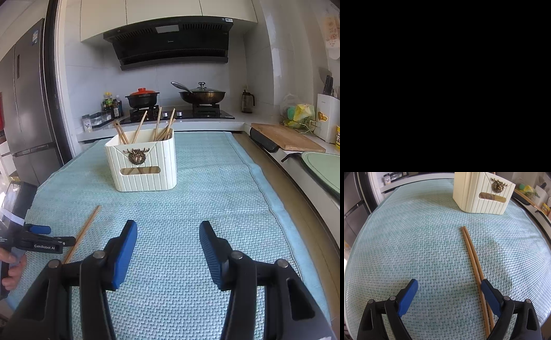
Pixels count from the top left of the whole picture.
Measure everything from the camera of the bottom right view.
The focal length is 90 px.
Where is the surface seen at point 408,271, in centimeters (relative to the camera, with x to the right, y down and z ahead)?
(-6.2, 2.5, 12.7)

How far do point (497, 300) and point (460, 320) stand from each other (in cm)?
5.9

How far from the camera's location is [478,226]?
183 mm

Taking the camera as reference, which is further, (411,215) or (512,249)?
(411,215)

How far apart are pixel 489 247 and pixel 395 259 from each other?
0.178 metres

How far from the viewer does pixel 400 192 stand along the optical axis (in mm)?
332

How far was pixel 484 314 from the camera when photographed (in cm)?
9.3

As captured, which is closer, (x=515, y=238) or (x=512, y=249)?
(x=512, y=249)

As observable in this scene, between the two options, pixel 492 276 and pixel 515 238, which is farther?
pixel 515 238

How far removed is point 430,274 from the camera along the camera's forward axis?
127 millimetres

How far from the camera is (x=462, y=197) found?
183mm

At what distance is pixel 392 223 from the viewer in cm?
18.8

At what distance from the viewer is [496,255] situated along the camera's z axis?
14.3 centimetres

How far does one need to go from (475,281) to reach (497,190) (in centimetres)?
22.0

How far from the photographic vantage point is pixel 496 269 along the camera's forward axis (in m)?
0.131

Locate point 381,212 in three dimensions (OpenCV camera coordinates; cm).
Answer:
(-25.9, -17.1, 23.1)

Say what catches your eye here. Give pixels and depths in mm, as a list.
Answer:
- mat (407,241): 158 mm
